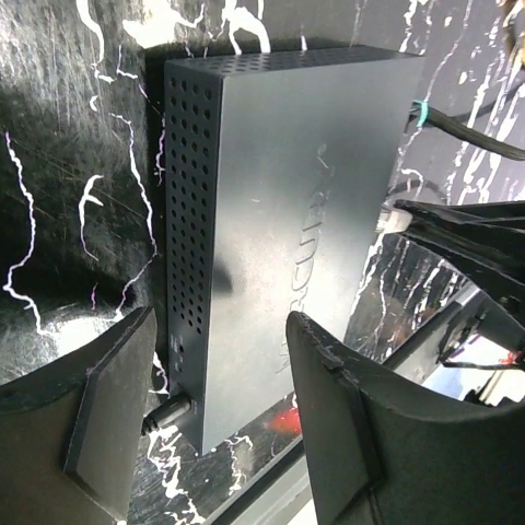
forward end effector travel left to the black box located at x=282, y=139 - 2.6cm.
TCP lateral offset to the black box - 1.8cm right.
